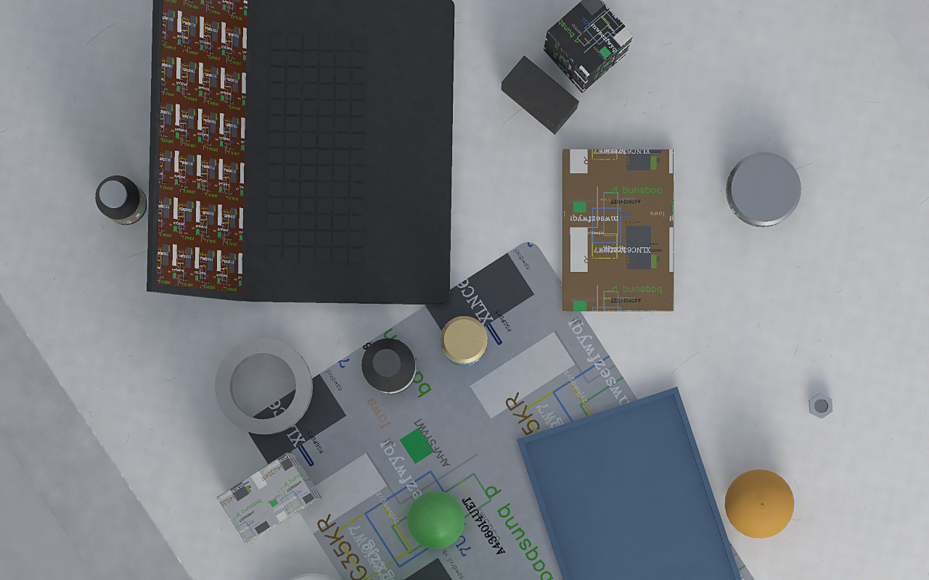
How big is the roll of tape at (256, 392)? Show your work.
Physical span ≈ 11.0 cm
Edges: (229, 420), (297, 352)
Span in the image = sqrt((297 - 229)^2 + (420 - 352)^2) = 96 px
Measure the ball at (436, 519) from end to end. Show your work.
Physical span ≈ 6.5 cm
Edges: (436, 491), (436, 548)
Span in the image = 548 - 491 = 57 px
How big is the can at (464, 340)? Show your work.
Physical span ≈ 5.5 cm
Edges: (464, 316), (464, 365)
Span in the image = 365 - 316 = 49 px
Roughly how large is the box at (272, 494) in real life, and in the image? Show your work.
Physical span ≈ 9.8 cm
Edges: (232, 521), (306, 473)
Span in the image = sqrt((306 - 232)^2 + (521 - 473)^2) = 88 px
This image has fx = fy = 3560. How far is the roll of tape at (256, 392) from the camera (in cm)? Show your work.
Depth = focal length * physical span / span in the image = 3560 * 11.0 / 96 = 407.9 cm
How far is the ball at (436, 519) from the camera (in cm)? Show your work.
Depth = focal length * physical span / span in the image = 3560 * 6.5 / 57 = 406.0 cm
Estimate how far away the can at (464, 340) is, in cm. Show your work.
Depth = focal length * physical span / span in the image = 3560 * 5.5 / 49 = 399.6 cm
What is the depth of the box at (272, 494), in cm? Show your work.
Depth = focal length * physical span / span in the image = 3560 * 9.8 / 88 = 396.5 cm
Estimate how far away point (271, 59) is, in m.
4.129
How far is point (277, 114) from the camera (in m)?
4.127
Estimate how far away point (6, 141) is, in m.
4.138
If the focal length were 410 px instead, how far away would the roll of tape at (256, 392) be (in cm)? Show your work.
Depth = focal length * physical span / span in the image = 410 * 11.0 / 96 = 47.0 cm
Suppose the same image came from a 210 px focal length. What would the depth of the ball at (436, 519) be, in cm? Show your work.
Depth = focal length * physical span / span in the image = 210 * 6.5 / 57 = 23.9 cm
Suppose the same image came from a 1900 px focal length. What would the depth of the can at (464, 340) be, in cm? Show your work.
Depth = focal length * physical span / span in the image = 1900 * 5.5 / 49 = 213.3 cm
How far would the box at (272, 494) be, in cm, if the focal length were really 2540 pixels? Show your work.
Depth = focal length * physical span / span in the image = 2540 * 9.8 / 88 = 282.9 cm
